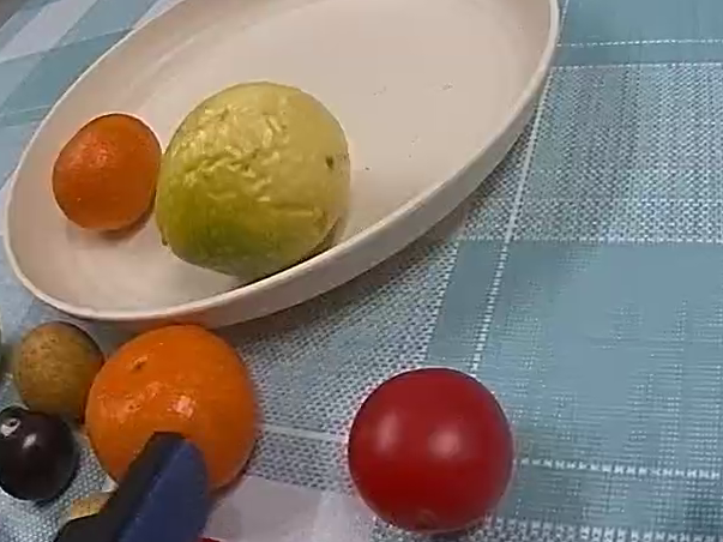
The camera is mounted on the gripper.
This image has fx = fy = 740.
### If the red tomato at x=432, y=450 were moved to the other side of the yellow-green fruit at x=252, y=190, which way would it travel in the picture, right or left?
Left.

### From the camera's view, is the claim 'the yellow-green fruit at x=252, y=190 is not right of the red tomato at x=432, y=450' mistaken?
No.

### In a y-up frame laid over the photo, is the y component of the offset vector from the yellow-green fruit at x=252, y=190 toward the red tomato at x=432, y=450 negative or positive?
Negative.

